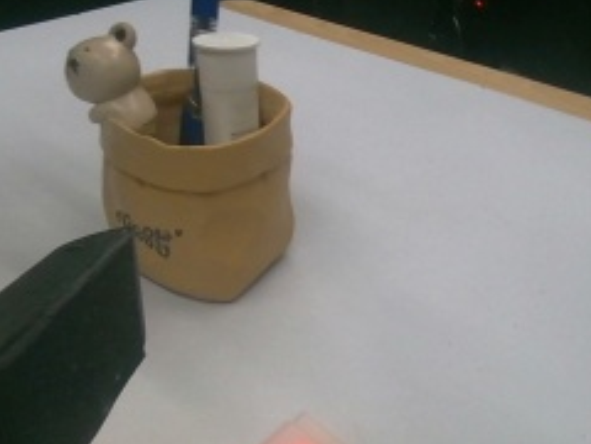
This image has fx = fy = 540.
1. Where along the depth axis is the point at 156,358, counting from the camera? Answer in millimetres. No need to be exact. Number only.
211
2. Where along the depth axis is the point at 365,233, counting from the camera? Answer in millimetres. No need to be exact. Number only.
276
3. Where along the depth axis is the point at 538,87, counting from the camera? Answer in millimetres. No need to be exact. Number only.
482
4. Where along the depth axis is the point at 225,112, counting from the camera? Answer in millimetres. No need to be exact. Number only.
222
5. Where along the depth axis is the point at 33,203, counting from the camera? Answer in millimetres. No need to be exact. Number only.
294
